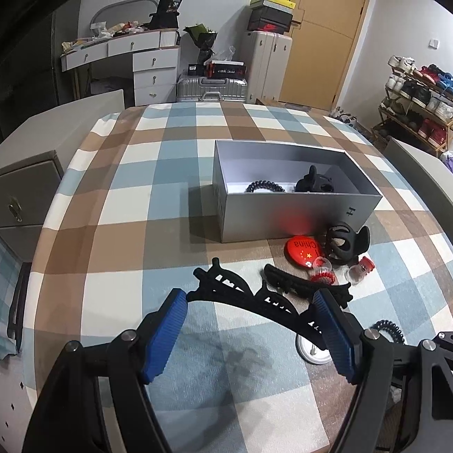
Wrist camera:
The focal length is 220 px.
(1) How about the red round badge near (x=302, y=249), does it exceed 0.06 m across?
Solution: no
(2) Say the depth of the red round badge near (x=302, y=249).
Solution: Around 21.7 cm.
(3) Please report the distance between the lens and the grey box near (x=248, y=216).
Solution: 19.1 cm from the camera.
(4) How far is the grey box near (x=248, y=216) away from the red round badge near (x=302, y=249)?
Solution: Best guess: 6.9 cm.
